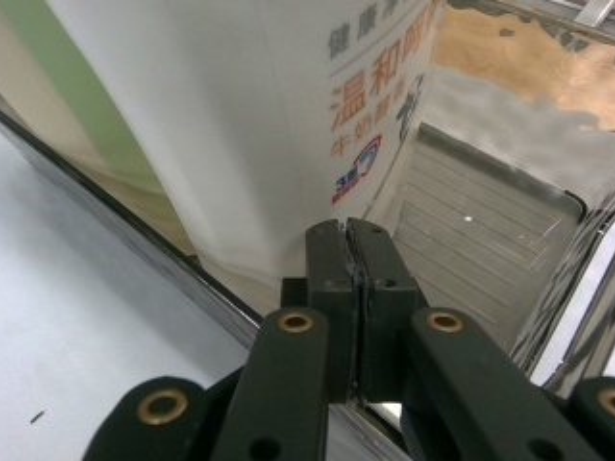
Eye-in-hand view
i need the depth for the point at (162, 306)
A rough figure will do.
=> 18 cm
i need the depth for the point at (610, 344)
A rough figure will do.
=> 9 cm
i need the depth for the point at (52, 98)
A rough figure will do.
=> 11 cm
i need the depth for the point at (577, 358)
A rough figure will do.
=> 10 cm
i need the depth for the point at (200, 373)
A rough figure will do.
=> 17 cm
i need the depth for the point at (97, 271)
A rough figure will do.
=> 20 cm
